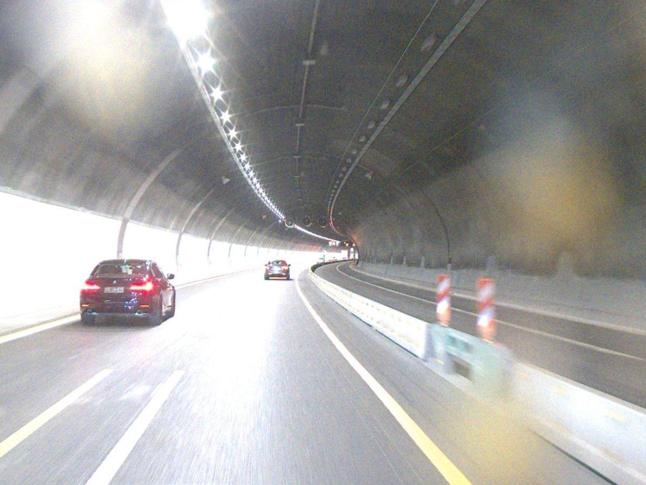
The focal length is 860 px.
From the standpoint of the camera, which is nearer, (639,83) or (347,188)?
(639,83)

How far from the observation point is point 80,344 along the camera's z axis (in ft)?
49.2

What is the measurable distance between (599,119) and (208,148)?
77.8ft

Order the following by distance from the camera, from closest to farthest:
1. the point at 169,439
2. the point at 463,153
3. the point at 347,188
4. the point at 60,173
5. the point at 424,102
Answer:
the point at 169,439, the point at 60,173, the point at 424,102, the point at 463,153, the point at 347,188

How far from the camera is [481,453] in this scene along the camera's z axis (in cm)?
700

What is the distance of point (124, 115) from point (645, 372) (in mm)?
18826

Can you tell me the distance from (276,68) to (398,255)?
142 ft

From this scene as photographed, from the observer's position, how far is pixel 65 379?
10.7 metres

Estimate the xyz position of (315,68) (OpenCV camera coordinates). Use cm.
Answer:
(-28, -605, 3140)

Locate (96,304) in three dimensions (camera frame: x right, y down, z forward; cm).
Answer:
(-473, 123, 1767)

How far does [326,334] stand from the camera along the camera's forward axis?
17.8 metres

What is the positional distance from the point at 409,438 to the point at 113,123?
2106 centimetres

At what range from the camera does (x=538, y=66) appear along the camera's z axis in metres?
23.0

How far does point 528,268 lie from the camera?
110ft

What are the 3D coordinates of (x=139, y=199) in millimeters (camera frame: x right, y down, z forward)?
(-8391, -1869, 38705)

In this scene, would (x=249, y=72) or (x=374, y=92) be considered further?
(x=374, y=92)

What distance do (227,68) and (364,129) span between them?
1535 centimetres

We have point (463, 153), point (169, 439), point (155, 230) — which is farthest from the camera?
point (155, 230)

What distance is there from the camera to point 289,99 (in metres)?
36.9

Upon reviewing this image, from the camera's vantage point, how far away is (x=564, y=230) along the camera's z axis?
96.7 feet

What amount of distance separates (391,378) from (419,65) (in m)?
18.7

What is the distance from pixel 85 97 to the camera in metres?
22.3

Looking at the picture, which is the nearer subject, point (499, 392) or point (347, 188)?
point (499, 392)
